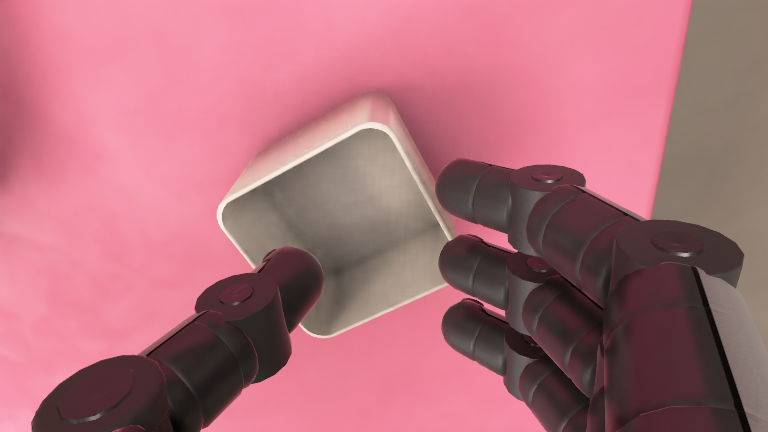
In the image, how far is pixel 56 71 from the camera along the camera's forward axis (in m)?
0.20

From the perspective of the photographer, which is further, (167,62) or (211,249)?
(211,249)

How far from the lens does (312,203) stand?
0.754 feet

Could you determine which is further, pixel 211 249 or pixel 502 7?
pixel 211 249

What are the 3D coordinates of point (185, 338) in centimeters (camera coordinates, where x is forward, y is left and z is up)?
(9.7, 4.1, -2.6)

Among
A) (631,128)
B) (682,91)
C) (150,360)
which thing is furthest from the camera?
(682,91)

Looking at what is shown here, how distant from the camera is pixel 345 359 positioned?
279mm

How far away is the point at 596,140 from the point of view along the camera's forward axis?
0.719ft

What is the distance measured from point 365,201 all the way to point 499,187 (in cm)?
12.8

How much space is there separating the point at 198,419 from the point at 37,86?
188 mm

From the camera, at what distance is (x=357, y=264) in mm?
239

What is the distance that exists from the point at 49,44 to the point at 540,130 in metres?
0.22

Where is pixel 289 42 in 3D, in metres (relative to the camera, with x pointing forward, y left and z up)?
(0.198, 0.040, 0.074)

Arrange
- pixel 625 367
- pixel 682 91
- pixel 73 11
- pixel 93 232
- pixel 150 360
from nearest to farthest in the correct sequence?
pixel 625 367
pixel 150 360
pixel 73 11
pixel 93 232
pixel 682 91

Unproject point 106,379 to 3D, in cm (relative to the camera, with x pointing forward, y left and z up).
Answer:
(8.7, 5.2, -3.1)

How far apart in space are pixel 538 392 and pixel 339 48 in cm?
15.4

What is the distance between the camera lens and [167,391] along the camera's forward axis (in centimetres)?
8.9

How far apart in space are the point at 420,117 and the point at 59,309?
0.22m

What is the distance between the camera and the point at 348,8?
0.631ft

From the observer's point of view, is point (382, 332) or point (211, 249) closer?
point (211, 249)

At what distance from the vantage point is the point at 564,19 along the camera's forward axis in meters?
0.20

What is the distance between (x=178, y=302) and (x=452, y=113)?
0.587ft

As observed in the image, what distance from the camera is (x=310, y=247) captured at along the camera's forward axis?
0.24 meters
